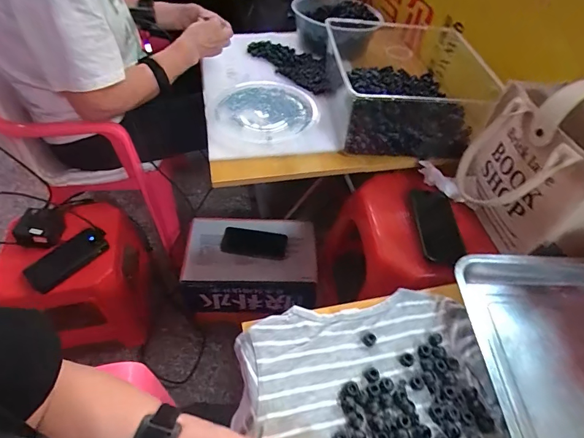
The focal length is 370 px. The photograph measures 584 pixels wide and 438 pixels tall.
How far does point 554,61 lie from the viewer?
1.47 metres

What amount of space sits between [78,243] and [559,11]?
178.8 cm

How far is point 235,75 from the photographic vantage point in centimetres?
91.3

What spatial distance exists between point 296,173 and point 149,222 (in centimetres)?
69.4

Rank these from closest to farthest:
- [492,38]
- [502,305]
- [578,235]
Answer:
[502,305] < [578,235] < [492,38]

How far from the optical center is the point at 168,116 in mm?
870

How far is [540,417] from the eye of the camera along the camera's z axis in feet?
1.33

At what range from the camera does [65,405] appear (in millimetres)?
322

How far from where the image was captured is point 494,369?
424mm

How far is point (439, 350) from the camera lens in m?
0.43

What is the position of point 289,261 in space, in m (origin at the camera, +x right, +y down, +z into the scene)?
(-0.005, 0.107, 0.933)

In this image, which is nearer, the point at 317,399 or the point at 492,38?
the point at 317,399

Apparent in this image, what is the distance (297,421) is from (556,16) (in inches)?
67.52

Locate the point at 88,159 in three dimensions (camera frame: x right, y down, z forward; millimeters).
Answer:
(-455, -134, 818)

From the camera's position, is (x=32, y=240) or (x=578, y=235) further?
(x=32, y=240)

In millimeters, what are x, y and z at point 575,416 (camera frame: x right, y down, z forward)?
(320, 223, 414)

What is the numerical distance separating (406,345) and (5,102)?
867 mm

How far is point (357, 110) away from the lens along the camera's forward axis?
0.69 meters

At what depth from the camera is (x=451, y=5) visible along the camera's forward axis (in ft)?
4.50

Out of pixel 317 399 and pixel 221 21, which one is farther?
pixel 221 21

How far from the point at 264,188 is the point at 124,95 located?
637 mm

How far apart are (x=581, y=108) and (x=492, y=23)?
119.1cm

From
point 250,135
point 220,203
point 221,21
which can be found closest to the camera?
point 250,135
